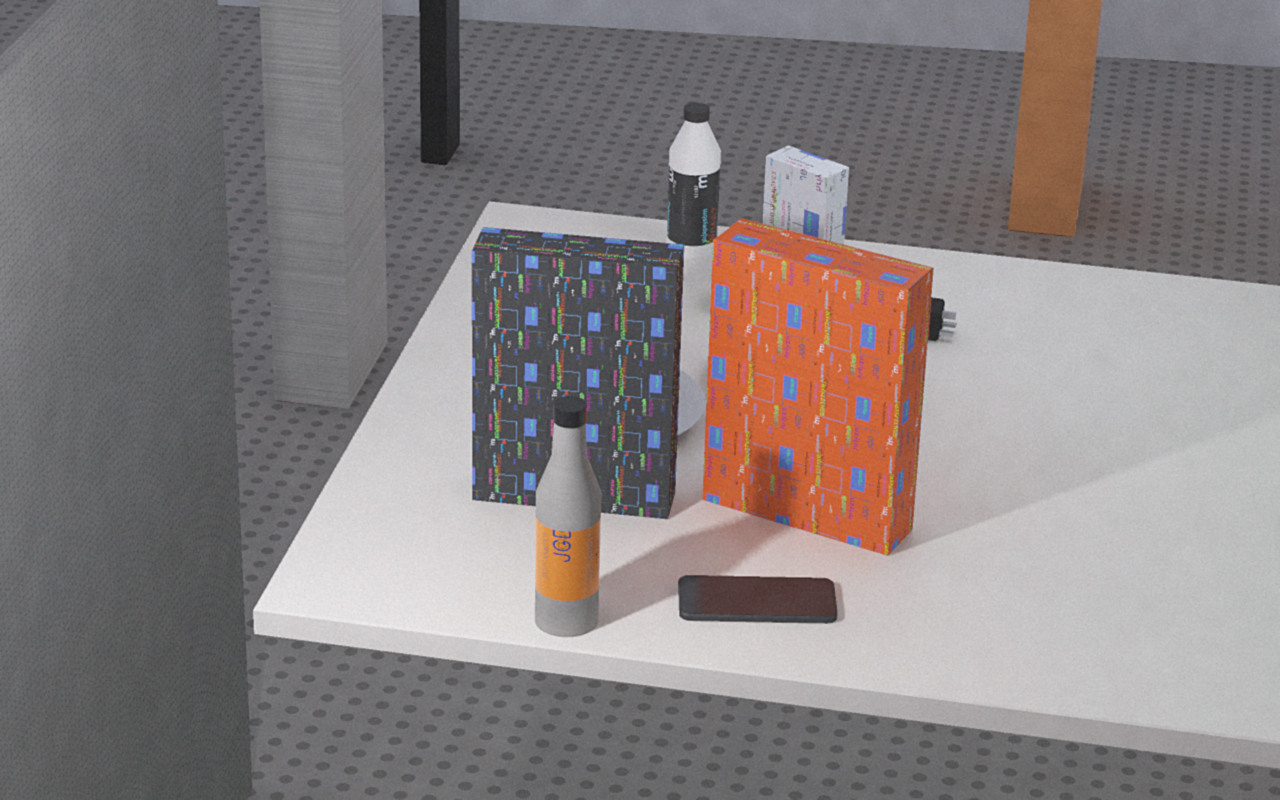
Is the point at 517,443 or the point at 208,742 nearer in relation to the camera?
the point at 517,443

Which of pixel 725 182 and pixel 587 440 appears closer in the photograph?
pixel 587 440

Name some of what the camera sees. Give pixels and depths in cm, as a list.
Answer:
- phone (757, 599): 284.5 cm
- bottle (568, 529): 273.7 cm

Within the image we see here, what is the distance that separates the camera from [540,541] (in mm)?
2759

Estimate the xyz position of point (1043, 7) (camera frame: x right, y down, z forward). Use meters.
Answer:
(0.746, -0.726, 5.561)

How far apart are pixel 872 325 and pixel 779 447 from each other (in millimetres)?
182

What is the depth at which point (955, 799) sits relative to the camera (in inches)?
163.90

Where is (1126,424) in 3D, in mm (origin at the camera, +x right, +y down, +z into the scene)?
(515, 26, 3182)

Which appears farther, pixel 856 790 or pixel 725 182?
pixel 725 182

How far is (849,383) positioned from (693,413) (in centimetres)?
30.8

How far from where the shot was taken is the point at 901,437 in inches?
113.46

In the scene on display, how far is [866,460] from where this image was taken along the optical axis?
2.900 meters

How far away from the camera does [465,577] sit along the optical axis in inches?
113.42

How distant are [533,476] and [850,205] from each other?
9.738ft

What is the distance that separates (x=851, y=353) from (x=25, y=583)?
3.072ft

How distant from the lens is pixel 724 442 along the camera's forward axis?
2.976m

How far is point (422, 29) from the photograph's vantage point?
585.4 cm

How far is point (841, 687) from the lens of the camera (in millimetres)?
2737
